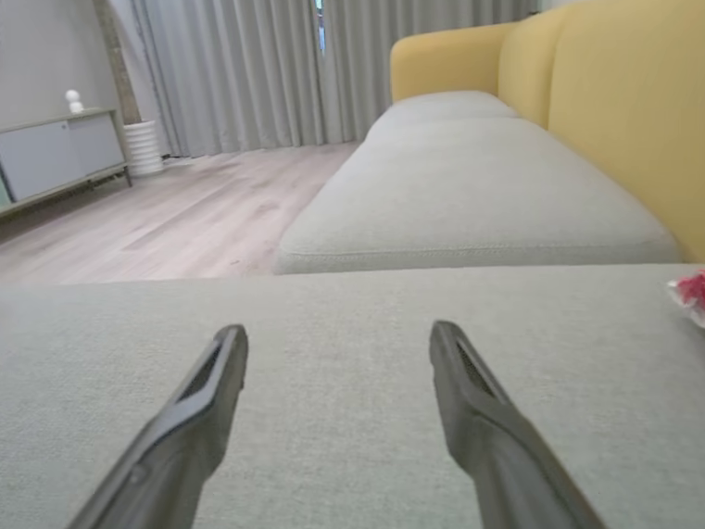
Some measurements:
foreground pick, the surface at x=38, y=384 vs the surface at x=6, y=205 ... The surface at x=38, y=384.
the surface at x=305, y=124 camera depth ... 3.700 metres.
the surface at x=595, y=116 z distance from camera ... 1.034 metres.
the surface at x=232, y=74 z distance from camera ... 3.650 metres.
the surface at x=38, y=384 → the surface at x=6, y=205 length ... 2.294 metres.
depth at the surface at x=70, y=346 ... 0.371 metres.
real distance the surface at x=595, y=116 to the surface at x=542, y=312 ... 0.847 metres.
